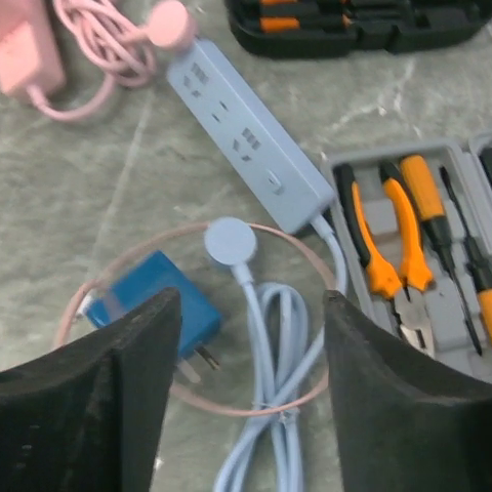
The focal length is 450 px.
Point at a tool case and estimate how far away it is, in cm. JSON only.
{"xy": [282, 28], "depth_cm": 38.7}
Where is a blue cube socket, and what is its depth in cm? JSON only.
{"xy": [155, 276], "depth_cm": 27.3}
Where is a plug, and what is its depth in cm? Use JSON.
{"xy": [25, 56], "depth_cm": 33.9}
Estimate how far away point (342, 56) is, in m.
0.411
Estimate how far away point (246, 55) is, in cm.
40.3
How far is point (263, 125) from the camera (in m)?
0.326
